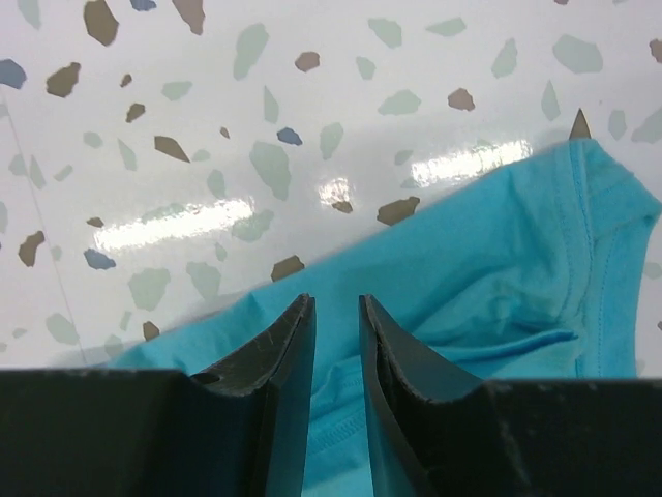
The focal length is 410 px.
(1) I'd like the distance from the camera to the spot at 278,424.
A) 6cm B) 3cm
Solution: A
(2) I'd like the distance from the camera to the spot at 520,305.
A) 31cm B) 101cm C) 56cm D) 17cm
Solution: D
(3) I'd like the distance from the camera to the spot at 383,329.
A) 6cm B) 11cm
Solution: B
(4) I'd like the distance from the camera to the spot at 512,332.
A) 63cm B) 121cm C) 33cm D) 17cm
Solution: D
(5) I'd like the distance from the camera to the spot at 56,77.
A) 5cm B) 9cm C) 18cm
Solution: C
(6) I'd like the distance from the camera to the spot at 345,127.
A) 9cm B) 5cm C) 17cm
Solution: C
